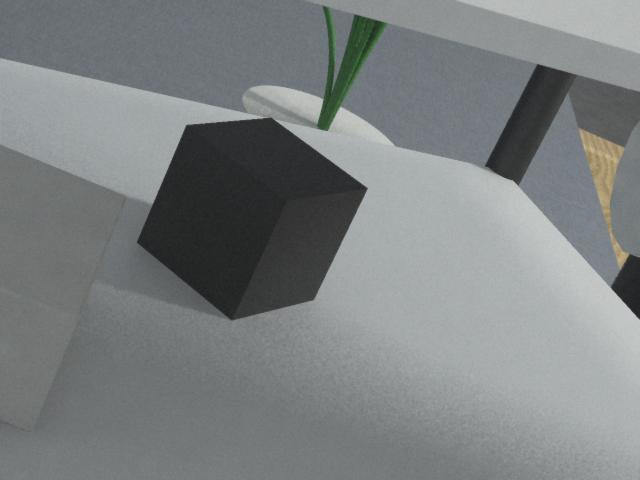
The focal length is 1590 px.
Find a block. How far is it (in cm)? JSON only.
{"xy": [250, 215], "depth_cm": 51.6}
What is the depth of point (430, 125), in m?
1.344
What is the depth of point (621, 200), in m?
0.885
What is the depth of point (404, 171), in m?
0.712
